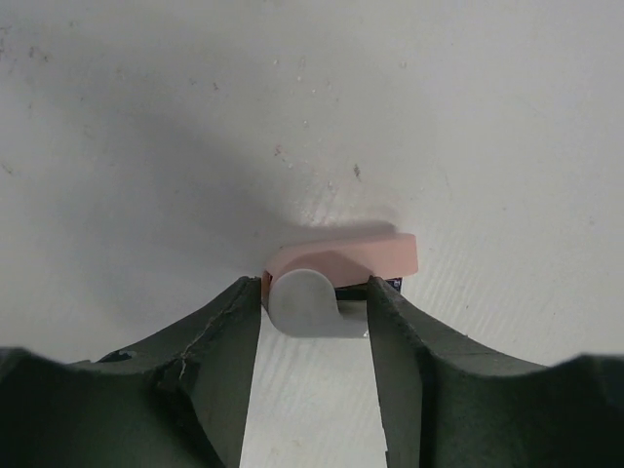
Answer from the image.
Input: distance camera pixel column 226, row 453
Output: Somewhere near 9.1 cm.
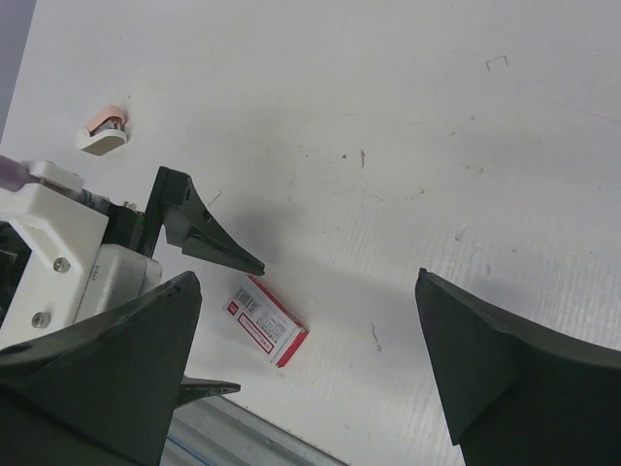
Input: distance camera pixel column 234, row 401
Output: Somewhere near 33.5 cm.
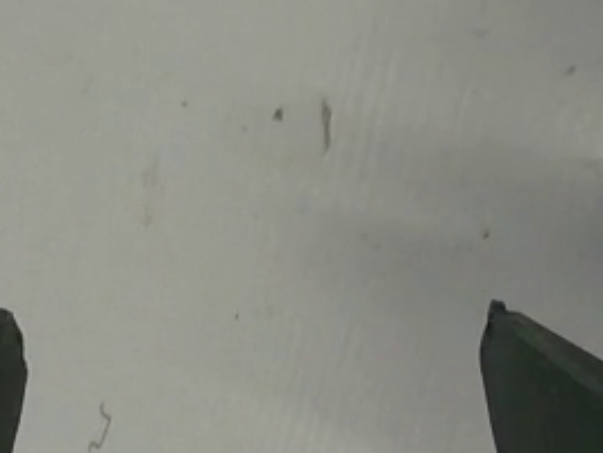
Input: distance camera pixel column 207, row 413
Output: Somewhere near 28.8 cm.
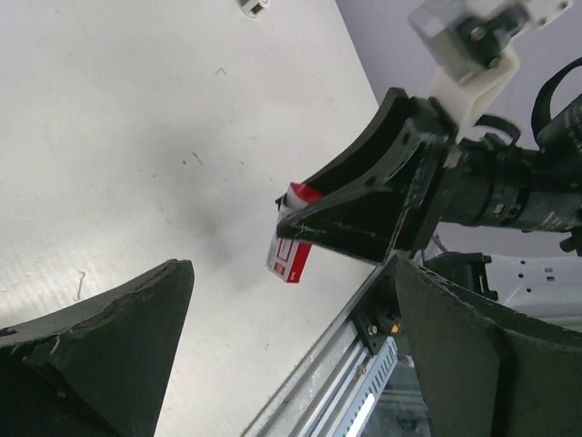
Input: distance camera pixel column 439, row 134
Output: Somewhere near 19.1 cm.
